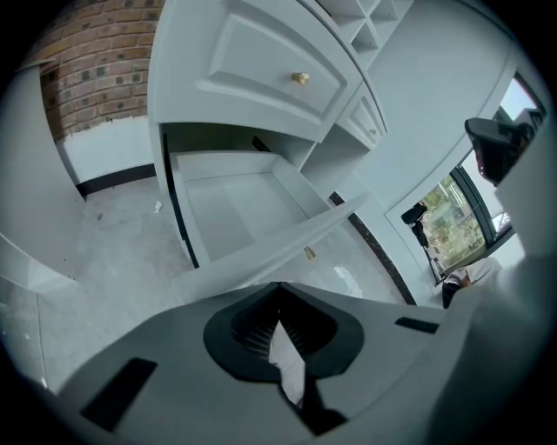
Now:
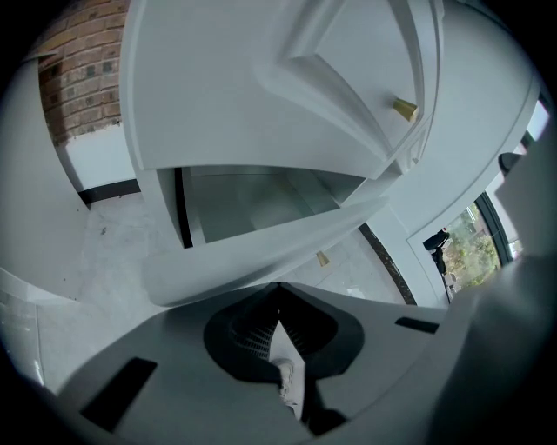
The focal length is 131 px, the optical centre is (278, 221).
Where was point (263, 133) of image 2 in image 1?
[205, 108]
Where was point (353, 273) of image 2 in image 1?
[332, 246]
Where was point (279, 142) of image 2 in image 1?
[214, 111]
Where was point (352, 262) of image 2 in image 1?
[330, 237]
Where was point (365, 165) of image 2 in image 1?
[295, 126]
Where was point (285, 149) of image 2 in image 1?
[218, 114]
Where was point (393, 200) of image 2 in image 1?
[368, 178]
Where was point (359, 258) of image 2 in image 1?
[339, 233]
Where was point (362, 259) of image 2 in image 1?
[341, 234]
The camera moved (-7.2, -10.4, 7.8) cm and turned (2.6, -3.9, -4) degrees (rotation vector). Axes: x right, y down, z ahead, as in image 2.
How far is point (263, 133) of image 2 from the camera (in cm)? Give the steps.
In image 1: (205, 108)
Lens distortion: too large to triangulate
Depth by eye ≈ 7.0 cm
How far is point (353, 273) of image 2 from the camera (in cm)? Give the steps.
In image 1: (332, 246)
Lens distortion: too large to triangulate
Depth by eye ≈ 78.8 cm
